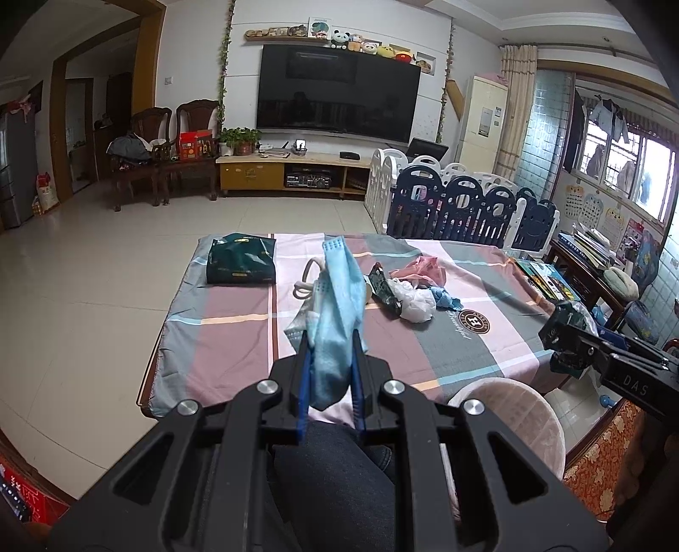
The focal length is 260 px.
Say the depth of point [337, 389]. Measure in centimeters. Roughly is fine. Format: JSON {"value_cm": 10}
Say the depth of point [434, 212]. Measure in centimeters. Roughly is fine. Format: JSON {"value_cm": 177}
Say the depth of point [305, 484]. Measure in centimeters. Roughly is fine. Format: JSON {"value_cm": 20}
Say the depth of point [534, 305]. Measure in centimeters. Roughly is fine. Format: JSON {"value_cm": 60}
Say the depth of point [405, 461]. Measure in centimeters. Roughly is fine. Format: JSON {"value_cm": 5}
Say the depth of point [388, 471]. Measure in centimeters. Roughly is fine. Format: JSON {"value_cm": 27}
